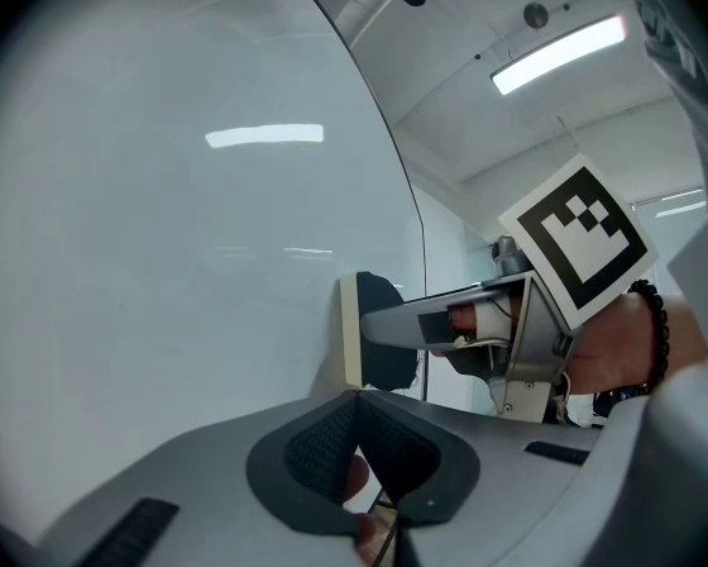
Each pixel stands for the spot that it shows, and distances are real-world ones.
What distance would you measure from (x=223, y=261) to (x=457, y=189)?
3371mm

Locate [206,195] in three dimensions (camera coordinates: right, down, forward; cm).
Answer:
(-7.3, -4.5, 7.9)

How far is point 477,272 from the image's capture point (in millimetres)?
2140

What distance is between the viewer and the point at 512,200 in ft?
7.048

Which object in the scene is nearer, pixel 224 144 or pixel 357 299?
pixel 224 144

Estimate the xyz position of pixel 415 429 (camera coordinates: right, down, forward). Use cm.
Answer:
(2.3, 5.6, 5.9)

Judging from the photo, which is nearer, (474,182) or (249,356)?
(249,356)

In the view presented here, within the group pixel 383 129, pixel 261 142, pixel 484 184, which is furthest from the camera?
pixel 484 184

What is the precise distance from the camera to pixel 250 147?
0.327 feet

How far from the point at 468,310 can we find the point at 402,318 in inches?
1.86

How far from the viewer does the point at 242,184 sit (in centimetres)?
9.7

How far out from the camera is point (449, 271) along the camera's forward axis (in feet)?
5.592

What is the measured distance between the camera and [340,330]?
186mm

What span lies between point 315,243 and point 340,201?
0.073 metres

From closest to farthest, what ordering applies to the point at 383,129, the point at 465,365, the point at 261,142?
1. the point at 261,142
2. the point at 465,365
3. the point at 383,129

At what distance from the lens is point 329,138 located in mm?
184

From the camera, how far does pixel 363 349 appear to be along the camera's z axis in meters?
0.162

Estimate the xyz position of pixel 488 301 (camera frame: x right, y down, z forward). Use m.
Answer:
(0.082, 0.010, 0.101)

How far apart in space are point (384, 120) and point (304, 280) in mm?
556

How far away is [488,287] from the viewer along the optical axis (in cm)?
9.9

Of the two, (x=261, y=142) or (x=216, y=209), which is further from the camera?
(x=261, y=142)

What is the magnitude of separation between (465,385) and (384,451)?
193.4 centimetres

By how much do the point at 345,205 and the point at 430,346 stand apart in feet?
0.565
